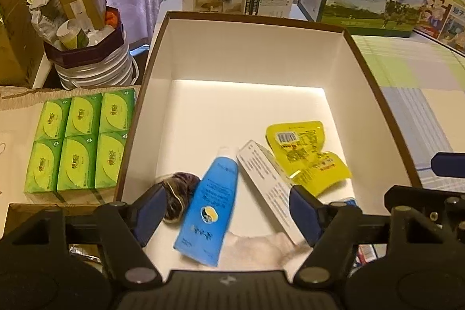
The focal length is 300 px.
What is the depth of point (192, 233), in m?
0.25
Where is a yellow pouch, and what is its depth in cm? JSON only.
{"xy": [296, 144], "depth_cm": 34.7}
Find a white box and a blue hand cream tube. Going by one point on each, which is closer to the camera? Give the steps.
White box: pixel (221, 78), depth ≈ 42.1 cm
Blue hand cream tube: pixel (206, 222), depth ≈ 26.1 cm
Compare the depths: 26.1 < 42.1
Answer: blue hand cream tube
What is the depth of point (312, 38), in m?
0.37
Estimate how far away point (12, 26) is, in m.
0.69
